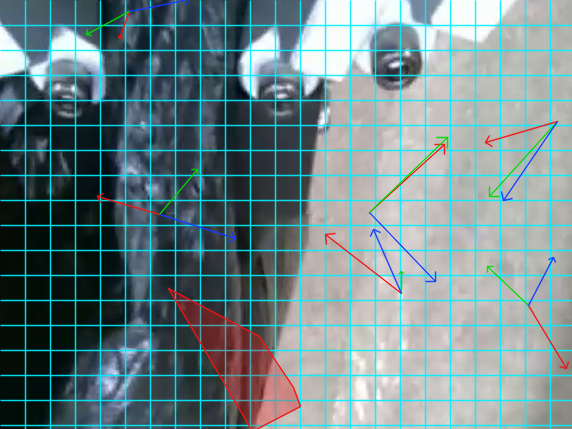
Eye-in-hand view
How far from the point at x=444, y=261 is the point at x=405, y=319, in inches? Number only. 1.5
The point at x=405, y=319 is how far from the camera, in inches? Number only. 15.6
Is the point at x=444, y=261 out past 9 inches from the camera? yes
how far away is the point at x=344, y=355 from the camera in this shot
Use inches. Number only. 15.7
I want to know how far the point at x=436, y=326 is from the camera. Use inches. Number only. 15.7
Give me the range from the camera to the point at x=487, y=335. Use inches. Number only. 15.8
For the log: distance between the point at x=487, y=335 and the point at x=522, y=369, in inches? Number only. 1.4
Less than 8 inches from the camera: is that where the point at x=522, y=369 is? no
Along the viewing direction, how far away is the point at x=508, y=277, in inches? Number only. 15.4
